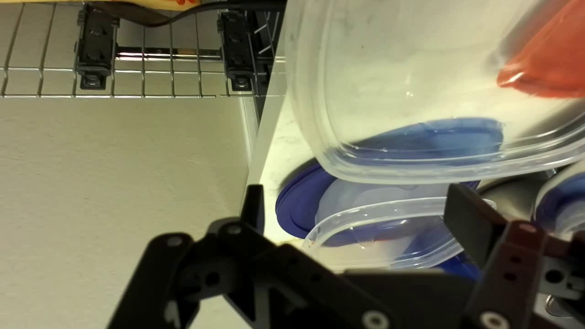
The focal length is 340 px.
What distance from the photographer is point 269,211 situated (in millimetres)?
372

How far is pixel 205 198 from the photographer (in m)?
0.58

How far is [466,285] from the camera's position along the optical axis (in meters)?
0.09

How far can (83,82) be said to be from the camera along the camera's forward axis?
0.47m

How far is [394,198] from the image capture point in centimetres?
31.5

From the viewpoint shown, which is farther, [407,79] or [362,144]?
[362,144]

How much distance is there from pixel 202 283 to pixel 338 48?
0.522 ft

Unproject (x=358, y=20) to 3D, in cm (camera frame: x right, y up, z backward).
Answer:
(3.8, 8.6, -19.7)

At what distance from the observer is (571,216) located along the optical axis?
0.31m

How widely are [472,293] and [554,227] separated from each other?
0.33 meters

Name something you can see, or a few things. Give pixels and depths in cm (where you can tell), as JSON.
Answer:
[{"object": "blue lid", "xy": [299, 200], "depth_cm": 33.8}, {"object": "larger clear container", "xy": [315, 92]}]

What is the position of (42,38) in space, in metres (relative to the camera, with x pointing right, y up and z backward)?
(-0.370, 0.187, -0.492)

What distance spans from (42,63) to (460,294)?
577mm

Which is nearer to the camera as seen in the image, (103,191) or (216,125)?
(103,191)

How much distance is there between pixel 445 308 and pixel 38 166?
2.104ft

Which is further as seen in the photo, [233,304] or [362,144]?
[362,144]

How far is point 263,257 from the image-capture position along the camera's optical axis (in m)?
0.09

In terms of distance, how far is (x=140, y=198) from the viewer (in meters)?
0.55
